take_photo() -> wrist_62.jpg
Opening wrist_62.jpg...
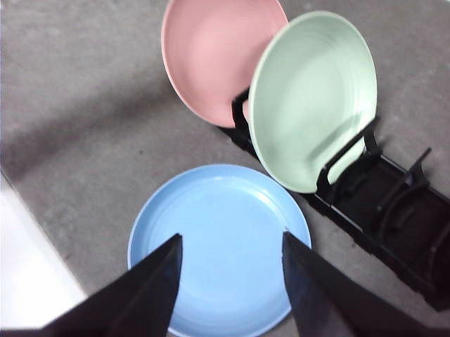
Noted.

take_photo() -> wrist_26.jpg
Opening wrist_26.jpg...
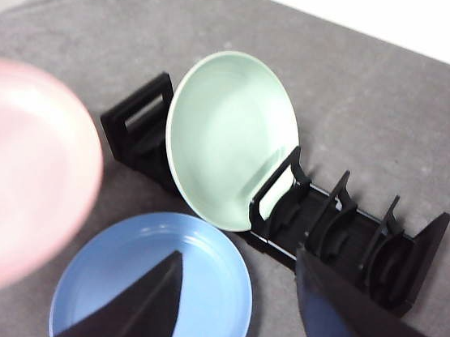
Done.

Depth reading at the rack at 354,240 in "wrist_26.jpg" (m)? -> 0.429 m.
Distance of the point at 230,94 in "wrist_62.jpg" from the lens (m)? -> 0.441 m.
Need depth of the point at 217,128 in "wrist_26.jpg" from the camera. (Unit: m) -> 0.421 m.
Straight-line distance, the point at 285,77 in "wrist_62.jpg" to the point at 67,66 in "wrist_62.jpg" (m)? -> 0.395 m.
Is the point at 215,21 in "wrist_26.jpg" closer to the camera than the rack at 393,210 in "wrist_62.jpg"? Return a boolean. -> False
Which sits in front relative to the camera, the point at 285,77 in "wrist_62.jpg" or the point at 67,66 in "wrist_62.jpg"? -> The point at 285,77 in "wrist_62.jpg".
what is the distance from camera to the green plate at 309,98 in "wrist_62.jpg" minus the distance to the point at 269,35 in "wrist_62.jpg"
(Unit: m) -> -0.065 m.
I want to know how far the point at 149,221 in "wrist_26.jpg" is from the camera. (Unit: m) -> 0.429 m.
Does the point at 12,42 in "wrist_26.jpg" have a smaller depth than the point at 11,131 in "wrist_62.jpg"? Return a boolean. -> False
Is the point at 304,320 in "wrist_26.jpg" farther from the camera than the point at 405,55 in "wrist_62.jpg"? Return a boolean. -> False
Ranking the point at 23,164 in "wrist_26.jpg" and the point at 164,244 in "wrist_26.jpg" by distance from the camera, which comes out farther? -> The point at 164,244 in "wrist_26.jpg".
